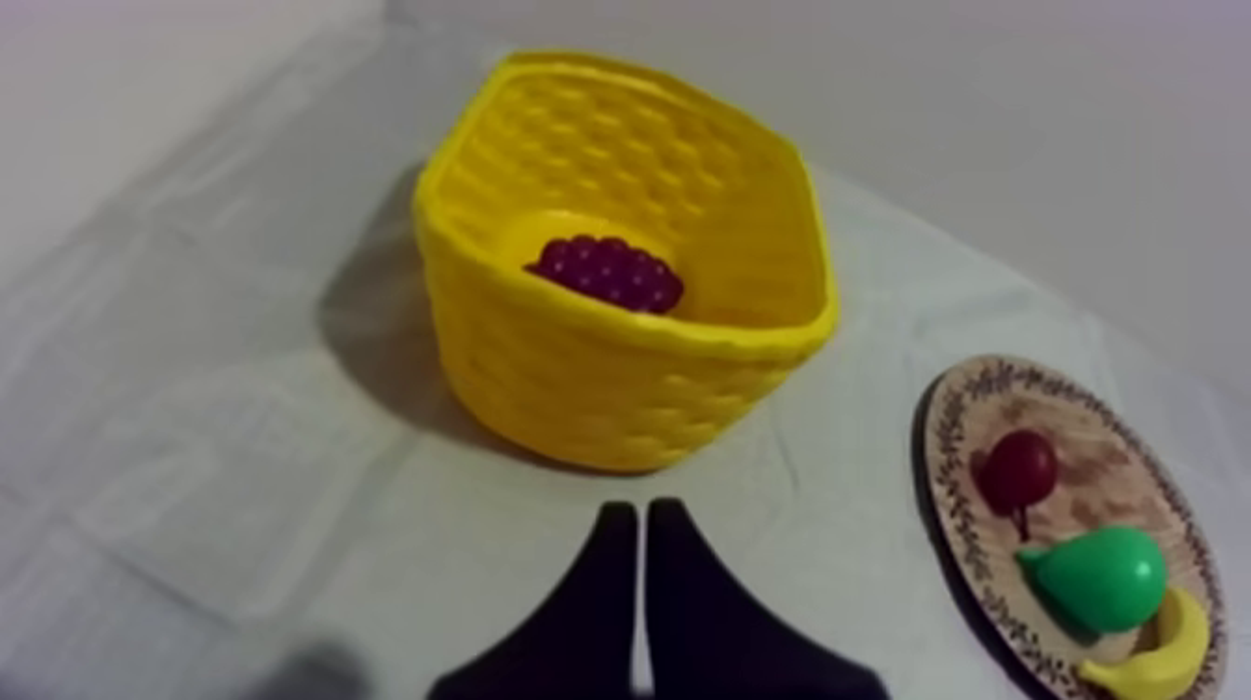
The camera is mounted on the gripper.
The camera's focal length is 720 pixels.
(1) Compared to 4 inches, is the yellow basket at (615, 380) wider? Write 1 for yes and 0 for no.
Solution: 1
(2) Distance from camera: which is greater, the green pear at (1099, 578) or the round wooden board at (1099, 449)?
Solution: round wooden board
